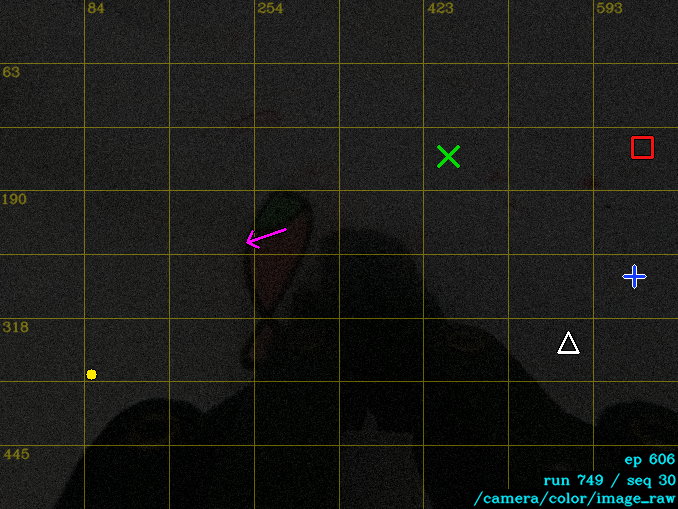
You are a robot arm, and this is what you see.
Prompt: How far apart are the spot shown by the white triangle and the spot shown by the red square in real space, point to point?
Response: Around 76 mm.

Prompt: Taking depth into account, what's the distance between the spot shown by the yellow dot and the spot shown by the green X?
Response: About 115 mm.

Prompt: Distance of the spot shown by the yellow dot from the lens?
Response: Close to 106 mm.

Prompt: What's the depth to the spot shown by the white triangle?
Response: Maybe 113 mm.

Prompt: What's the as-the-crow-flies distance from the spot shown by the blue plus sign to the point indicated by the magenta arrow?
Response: About 103 mm, straight-line.

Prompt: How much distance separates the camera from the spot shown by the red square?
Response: About 147 mm.

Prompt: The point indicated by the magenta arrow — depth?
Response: The depth is 125 mm.

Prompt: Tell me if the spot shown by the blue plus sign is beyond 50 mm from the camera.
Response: yep

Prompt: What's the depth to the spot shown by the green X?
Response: About 143 mm.

